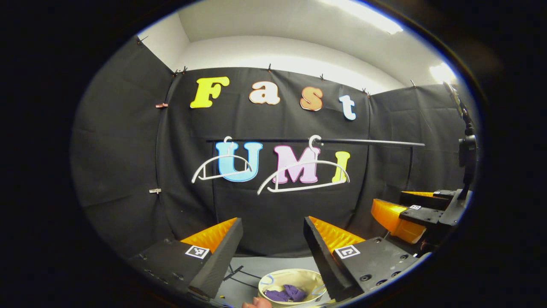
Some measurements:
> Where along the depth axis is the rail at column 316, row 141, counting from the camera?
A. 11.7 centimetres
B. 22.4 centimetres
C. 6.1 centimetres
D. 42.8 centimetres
D
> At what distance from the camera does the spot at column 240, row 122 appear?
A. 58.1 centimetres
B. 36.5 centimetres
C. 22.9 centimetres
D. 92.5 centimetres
D
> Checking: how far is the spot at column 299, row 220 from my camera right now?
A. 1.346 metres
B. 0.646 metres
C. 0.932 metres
C
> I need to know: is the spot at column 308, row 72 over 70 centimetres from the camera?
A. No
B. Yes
B
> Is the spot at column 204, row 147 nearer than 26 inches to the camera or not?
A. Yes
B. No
B
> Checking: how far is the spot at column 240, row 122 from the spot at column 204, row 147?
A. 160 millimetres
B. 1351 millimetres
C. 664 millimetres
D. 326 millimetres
D
